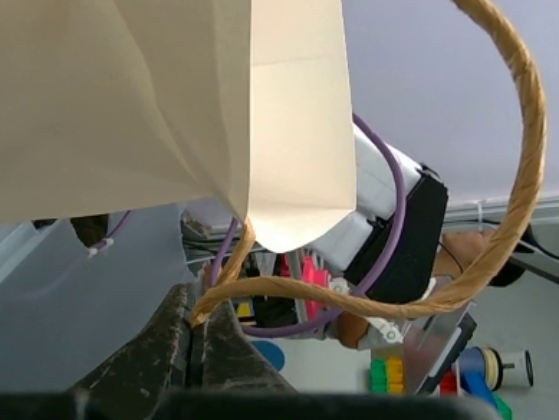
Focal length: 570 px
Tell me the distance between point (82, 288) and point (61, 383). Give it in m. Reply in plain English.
The straight-line distance between point (82, 288) and point (61, 383) is 0.104 meters.

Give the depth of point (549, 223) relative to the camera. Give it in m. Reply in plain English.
Point (549, 223) is at a depth of 0.844 meters.

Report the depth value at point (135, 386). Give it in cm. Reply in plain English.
Seen from the camera, point (135, 386) lies at a depth of 7.9 centimeters.

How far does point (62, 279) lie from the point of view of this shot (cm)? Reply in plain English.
In camera coordinates, point (62, 279) has a depth of 54.8 centimeters.

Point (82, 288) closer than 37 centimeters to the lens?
No

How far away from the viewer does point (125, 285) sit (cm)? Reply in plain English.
The estimated depth of point (125, 285) from the camera is 68.5 centimeters.

